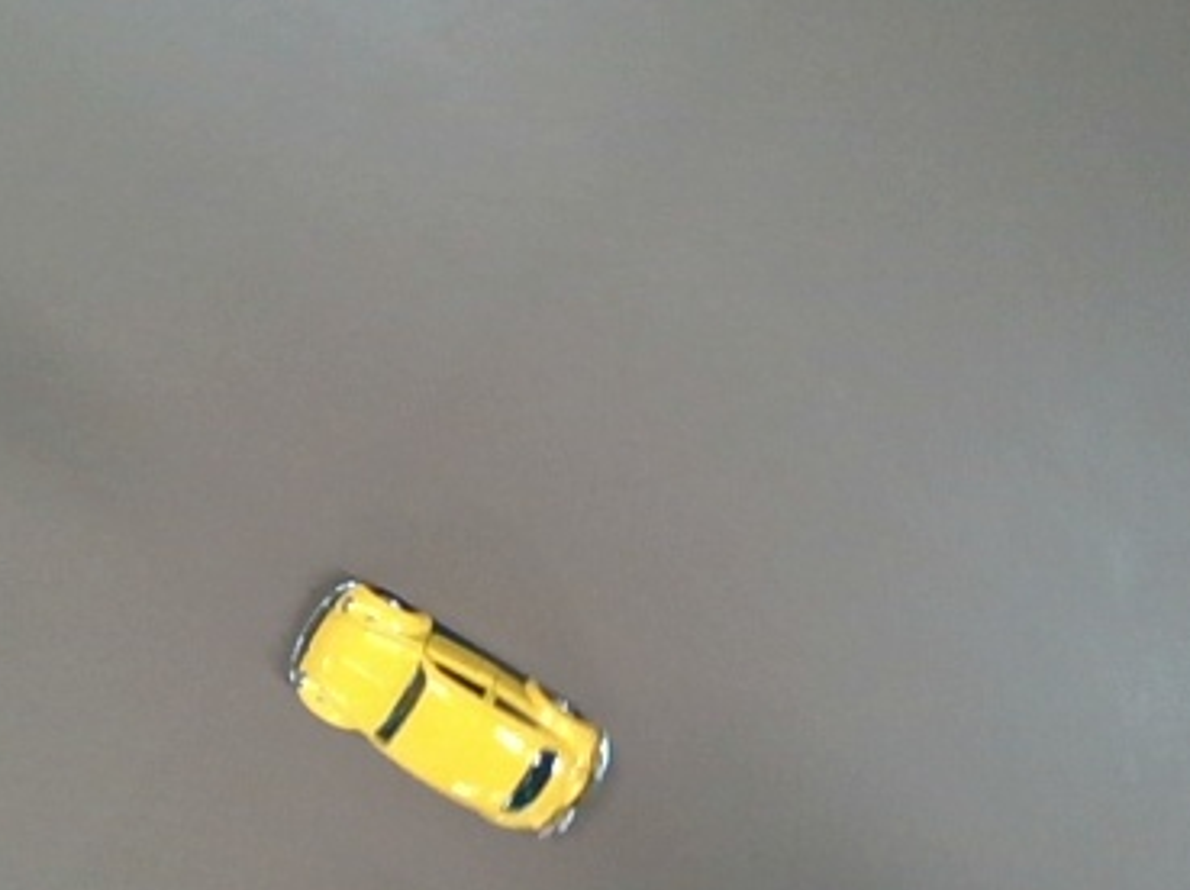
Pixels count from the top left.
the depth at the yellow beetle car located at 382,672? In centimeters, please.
40.6 centimeters
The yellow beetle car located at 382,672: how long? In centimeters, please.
11.1 centimeters
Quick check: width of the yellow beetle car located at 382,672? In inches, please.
1.8 inches
